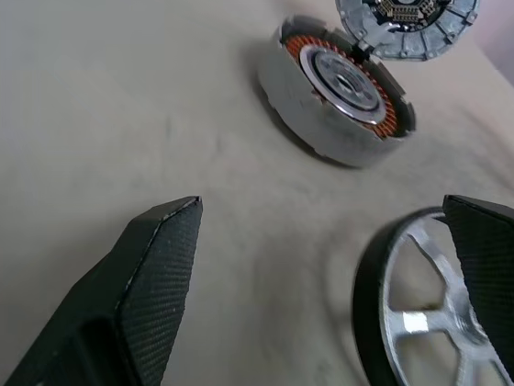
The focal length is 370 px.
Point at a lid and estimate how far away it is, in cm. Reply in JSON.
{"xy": [407, 5], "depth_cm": 20.2}
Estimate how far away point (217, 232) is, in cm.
12.6
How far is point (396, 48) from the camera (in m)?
0.21
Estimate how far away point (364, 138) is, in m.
0.17
